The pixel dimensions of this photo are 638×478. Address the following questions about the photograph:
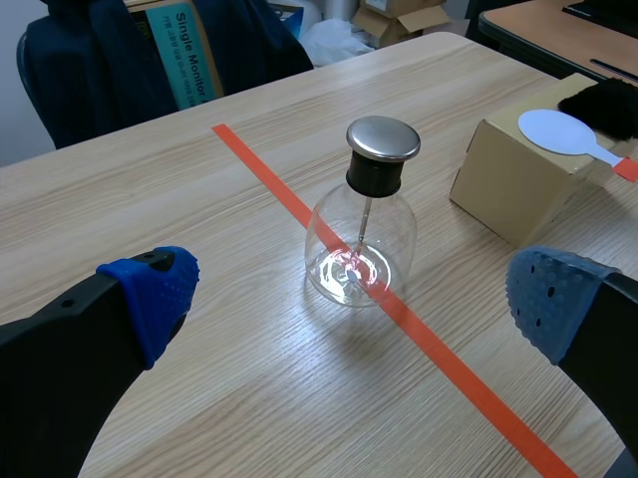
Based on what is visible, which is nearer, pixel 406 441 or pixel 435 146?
pixel 406 441

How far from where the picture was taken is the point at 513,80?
2.089ft

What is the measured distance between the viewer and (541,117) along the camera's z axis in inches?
14.56

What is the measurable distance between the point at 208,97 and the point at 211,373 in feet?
1.555

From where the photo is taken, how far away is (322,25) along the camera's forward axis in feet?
7.460

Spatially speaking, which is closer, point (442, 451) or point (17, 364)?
point (17, 364)

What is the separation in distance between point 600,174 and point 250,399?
410 millimetres

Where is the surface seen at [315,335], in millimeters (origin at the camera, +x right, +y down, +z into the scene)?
(-6, 74, 332)

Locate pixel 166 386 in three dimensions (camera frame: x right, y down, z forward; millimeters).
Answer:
(-120, 107, 300)

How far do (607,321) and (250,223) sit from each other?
0.362 metres

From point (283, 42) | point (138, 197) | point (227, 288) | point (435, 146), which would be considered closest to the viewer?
point (227, 288)

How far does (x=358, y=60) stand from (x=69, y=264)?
53.6 centimetres

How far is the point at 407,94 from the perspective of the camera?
1.947 feet

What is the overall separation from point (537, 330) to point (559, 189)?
298 mm

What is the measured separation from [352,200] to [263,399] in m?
0.165

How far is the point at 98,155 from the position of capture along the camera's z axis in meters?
0.474

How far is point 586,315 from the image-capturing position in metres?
0.079

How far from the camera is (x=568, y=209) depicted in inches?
17.46

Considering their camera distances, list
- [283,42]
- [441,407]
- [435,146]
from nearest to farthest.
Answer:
1. [441,407]
2. [435,146]
3. [283,42]

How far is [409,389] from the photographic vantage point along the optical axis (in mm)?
305

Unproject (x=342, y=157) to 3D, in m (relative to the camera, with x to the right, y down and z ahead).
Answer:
(0.025, -0.112, 0.488)

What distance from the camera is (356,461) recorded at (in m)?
0.271

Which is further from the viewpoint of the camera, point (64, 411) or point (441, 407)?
point (441, 407)
